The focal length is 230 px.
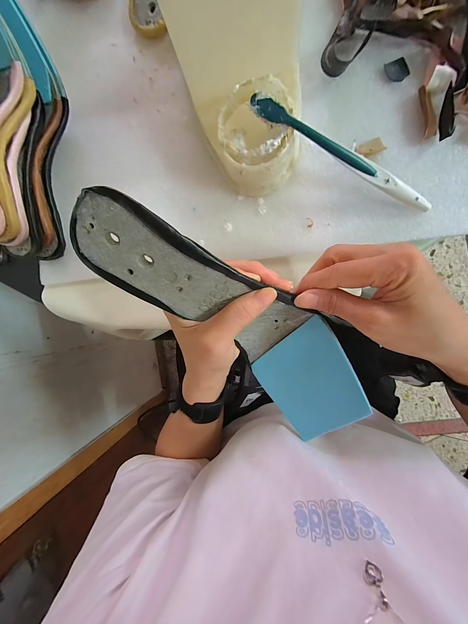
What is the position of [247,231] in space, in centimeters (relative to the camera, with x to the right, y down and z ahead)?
(1.5, -8.8, 24.9)

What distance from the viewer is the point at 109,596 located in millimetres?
141

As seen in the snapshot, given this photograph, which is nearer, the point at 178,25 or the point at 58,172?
the point at 178,25

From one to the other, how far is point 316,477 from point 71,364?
62.1cm

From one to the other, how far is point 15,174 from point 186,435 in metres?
0.328

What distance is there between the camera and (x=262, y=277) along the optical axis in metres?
0.164

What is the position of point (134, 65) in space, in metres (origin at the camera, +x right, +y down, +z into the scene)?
(-0.113, -0.282, 0.259)

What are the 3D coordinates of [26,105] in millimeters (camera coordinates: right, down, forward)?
(-206, -205, 225)

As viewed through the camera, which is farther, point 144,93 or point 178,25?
point 144,93

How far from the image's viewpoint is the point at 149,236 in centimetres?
13.2

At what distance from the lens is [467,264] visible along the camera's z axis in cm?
83.0

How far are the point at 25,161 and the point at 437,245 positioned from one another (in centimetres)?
116.3

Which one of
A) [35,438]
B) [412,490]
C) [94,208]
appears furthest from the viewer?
[35,438]

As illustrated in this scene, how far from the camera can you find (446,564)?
13.6cm

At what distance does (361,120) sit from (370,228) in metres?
0.108

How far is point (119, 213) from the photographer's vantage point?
0.125 meters

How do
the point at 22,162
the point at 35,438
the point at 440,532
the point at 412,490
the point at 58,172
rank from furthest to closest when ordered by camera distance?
1. the point at 35,438
2. the point at 58,172
3. the point at 22,162
4. the point at 412,490
5. the point at 440,532

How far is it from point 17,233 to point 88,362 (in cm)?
48.5

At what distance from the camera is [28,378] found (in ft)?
1.544

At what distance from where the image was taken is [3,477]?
0.409m

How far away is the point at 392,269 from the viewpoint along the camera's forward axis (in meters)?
0.138

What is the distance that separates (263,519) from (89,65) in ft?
1.605

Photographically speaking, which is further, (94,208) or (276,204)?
(276,204)
